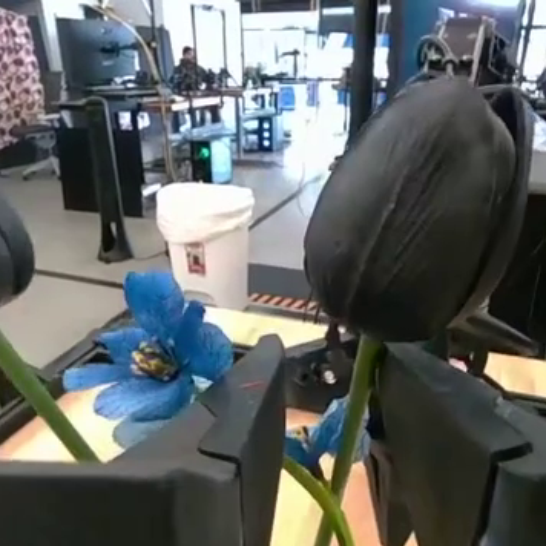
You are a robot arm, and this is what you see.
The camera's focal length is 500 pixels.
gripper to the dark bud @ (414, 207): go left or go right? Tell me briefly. Horizontally, the dark bud @ (414, 207) is offset from the gripper to the right.
